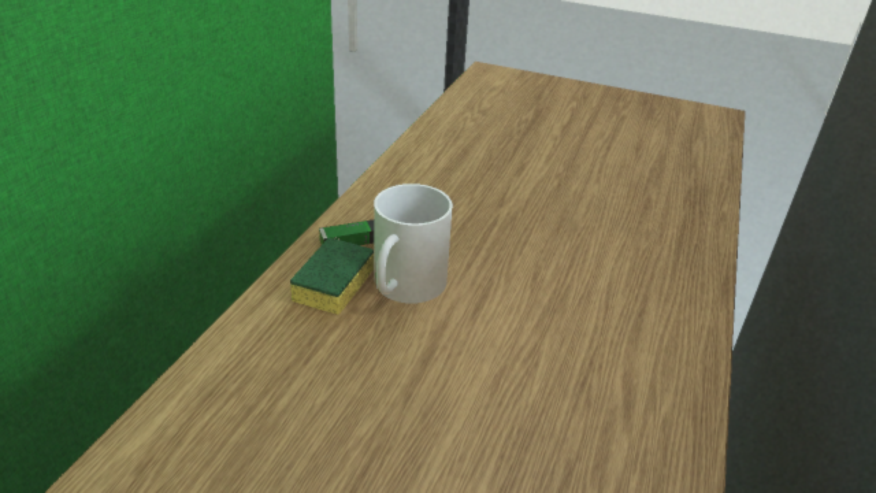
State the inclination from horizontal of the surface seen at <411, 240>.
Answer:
90 deg
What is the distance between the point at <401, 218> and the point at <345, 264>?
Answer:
9 cm
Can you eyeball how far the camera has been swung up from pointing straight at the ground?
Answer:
55 deg
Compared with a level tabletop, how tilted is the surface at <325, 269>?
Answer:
0 deg
